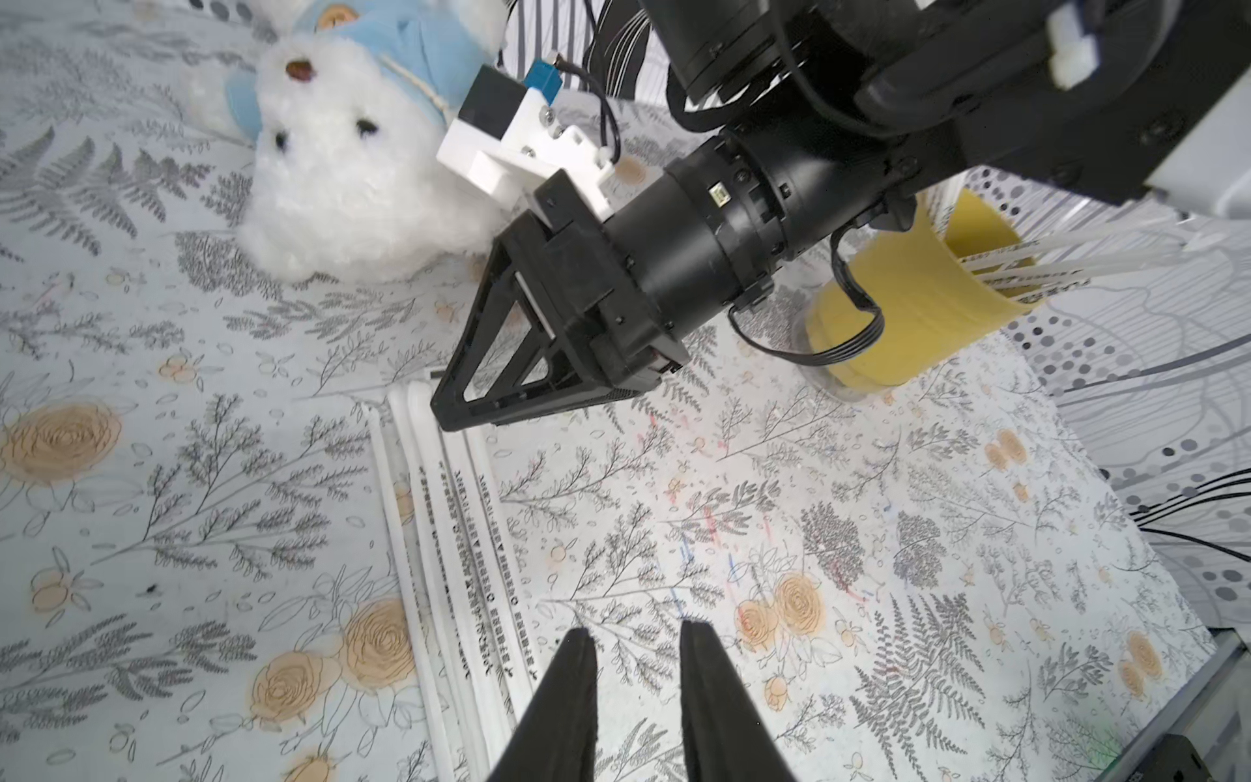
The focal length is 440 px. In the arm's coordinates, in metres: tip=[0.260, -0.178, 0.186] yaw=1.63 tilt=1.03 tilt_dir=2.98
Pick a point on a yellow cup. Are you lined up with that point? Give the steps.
Yellow cup: at (940, 307)
Where the gripper would land if lowered vertically: (521, 656)
Offset right in the image ≈ 0.251 m
Offset up in the image ≈ 0.198 m
Image right, in the arm's axes = (cos(yaw), sin(yaw)) = (cos(1.63), sin(1.63)) = (-0.059, 0.998)
Image up, in the arm's axes = (-sin(yaw), cos(yaw)) = (-0.998, -0.059)
Move = offset right × image right + offset up × image up = 0.251 × (-0.059, 0.998) + 0.198 × (-0.998, -0.059) = (-0.212, 0.239) m
Goal = tip + move = (0.260, -0.178) + (-0.212, 0.239) = (0.048, 0.061) m
Distance to move = √((-0.212)² + 0.239²) = 0.319 m
Lined up (within 0.02 m)? 0.319 ≥ 0.02, so no
